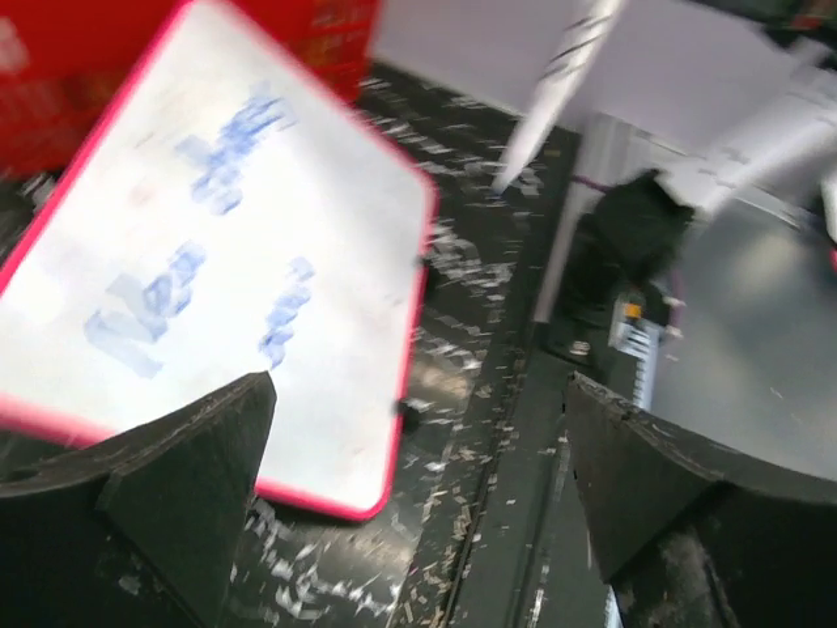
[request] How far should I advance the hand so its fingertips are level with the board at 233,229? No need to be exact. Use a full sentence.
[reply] Along the gripper's pointing direction, the board at 233,229 lies ahead of the fingertips by 196 millimeters.
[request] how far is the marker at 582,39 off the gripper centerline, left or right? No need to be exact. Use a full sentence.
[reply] The arm's lateral step to align the jaws with the marker at 582,39 is 50 millimeters right.
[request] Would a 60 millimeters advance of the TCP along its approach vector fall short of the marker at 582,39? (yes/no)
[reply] Yes.
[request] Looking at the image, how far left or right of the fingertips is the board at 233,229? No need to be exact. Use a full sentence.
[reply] The left/right gap between the gripper fingers and the board at 233,229 measures 131 millimeters left.
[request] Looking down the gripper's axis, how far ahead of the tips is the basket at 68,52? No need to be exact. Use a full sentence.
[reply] The remaining forward travel before the fingers are even with the basket is 342 millimeters.
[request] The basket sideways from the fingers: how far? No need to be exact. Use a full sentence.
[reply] The lateral move that lines the hand up with the basket is 284 millimeters left.
